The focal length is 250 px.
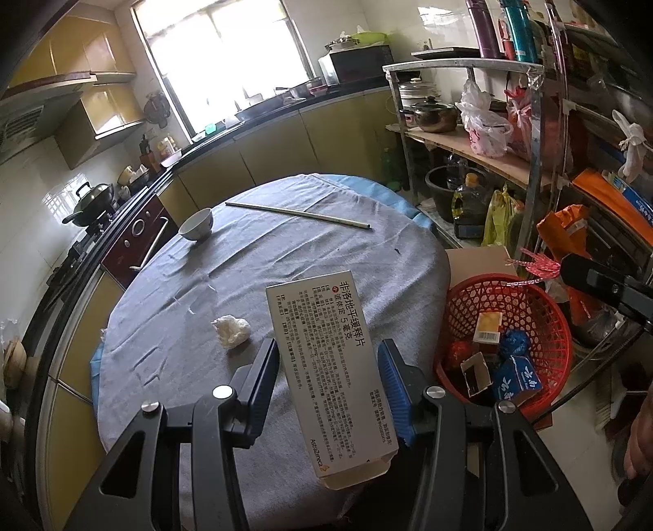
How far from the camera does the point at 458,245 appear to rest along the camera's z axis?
2.935 ft

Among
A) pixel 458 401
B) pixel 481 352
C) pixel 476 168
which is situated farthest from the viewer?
pixel 476 168

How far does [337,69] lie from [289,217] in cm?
137.7

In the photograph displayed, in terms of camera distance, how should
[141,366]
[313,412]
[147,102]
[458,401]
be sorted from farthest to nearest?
[147,102] → [141,366] → [313,412] → [458,401]

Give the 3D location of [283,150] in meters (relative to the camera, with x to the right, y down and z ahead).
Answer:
(-0.256, -0.798, 1.374)

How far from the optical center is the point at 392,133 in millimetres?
1413

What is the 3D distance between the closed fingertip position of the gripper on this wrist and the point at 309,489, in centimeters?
19.3

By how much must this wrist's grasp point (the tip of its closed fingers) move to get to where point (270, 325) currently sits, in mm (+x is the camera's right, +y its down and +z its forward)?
(-82, 32, 231)

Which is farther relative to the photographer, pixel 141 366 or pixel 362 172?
pixel 362 172

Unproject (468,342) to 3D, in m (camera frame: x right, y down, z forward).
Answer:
(0.237, 0.103, 0.359)

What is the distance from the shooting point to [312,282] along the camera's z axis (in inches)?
4.90

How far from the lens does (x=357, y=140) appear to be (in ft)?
4.66

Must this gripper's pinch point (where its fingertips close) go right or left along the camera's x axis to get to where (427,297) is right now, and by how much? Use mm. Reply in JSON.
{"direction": "right", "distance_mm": 130}

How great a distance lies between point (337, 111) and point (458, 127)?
0.80 meters

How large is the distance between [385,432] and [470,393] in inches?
10.80

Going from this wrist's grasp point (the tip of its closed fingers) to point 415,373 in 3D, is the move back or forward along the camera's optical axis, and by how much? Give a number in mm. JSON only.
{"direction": "back", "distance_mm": 40}

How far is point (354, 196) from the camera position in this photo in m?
0.51

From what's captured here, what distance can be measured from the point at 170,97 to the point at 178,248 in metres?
1.72

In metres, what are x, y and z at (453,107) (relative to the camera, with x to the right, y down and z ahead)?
(0.490, -0.661, 0.696)

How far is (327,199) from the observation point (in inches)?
22.17

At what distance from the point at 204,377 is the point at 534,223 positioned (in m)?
0.79

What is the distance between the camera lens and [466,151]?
606mm

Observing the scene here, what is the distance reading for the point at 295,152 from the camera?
140.0 centimetres

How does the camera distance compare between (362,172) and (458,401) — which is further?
(362,172)

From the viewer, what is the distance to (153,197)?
38.53 inches

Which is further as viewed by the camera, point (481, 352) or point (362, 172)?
point (362, 172)
